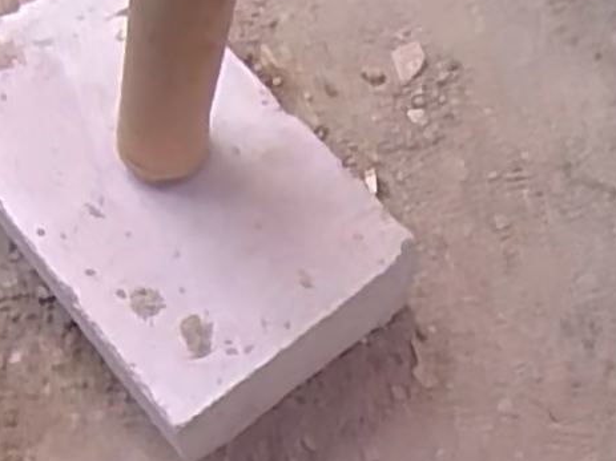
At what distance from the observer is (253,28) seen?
33.61 inches

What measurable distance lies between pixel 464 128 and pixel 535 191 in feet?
0.251

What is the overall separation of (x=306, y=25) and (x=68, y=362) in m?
0.355

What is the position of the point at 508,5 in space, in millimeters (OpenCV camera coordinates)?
(168, -188, 831)

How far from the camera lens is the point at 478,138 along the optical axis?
79.5cm

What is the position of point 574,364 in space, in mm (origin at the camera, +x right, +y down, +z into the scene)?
(189, 96, 713)

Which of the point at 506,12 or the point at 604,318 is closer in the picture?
the point at 604,318

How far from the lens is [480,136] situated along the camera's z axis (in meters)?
0.796

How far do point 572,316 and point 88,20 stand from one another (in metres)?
0.418

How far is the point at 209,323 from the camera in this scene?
61.9cm

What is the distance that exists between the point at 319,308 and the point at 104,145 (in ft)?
0.623

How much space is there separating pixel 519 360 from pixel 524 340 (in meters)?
0.016

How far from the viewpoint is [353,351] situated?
2.337 feet

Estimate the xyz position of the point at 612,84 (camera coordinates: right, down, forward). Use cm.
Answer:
(24.5, -11.8, 80.3)

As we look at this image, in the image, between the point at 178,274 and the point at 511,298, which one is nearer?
the point at 178,274

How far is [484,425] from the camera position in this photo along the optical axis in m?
0.695

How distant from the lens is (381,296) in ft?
2.183

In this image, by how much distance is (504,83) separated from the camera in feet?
2.656

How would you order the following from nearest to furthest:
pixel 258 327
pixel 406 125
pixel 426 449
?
pixel 258 327 < pixel 426 449 < pixel 406 125

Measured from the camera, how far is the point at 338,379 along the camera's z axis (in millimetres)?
708

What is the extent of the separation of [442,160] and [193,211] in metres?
0.226

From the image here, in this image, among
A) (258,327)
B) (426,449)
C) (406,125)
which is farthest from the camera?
(406,125)

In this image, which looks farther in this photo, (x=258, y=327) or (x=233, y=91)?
(x=233, y=91)
